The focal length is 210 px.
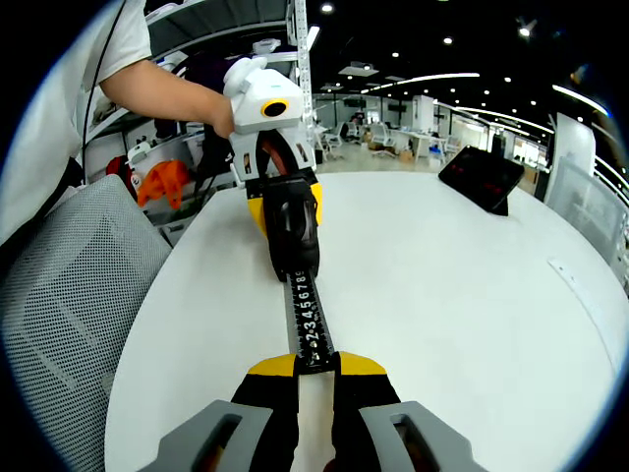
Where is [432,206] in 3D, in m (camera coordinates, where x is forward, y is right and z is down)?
(0.327, 0.207, -0.076)

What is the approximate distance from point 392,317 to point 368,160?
3812 millimetres

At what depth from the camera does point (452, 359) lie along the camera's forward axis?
115 millimetres

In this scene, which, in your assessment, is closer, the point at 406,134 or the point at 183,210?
the point at 183,210

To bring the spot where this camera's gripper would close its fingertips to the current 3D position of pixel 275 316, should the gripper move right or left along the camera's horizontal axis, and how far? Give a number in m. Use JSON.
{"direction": "left", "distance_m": 0.038}

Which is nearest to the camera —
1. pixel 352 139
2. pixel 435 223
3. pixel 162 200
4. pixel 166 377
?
pixel 166 377

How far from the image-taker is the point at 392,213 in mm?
303

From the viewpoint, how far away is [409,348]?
0.129 meters

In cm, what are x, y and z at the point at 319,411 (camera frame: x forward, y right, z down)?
(9.8, 0.2, 9.7)

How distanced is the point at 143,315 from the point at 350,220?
0.285 meters

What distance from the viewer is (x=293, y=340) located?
0.139 metres

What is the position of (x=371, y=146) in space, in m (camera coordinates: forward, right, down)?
(3.840, 1.115, -2.150)

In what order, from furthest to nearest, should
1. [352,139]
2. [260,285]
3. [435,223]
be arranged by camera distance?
1. [352,139]
2. [435,223]
3. [260,285]

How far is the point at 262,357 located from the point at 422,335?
4.72 inches

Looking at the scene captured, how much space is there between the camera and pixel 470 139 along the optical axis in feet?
11.884

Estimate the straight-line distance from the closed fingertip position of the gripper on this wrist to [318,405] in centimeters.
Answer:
4.1

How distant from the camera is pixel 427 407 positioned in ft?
0.295

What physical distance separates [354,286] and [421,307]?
6.4 cm

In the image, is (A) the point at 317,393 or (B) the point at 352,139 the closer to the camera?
(A) the point at 317,393

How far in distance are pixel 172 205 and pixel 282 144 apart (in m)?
0.950

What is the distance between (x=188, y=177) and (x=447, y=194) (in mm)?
1131

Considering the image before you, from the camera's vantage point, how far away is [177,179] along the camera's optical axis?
2.658 feet

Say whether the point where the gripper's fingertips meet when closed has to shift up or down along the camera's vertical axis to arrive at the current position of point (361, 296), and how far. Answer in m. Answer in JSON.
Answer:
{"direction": "up", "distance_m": 0.021}

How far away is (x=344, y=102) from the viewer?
438.0 centimetres

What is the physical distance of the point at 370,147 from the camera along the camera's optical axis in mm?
3880

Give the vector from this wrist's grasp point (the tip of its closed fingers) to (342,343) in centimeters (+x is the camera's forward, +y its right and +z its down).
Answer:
(1.3, 1.4, 0.6)

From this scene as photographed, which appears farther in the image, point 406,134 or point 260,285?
point 406,134
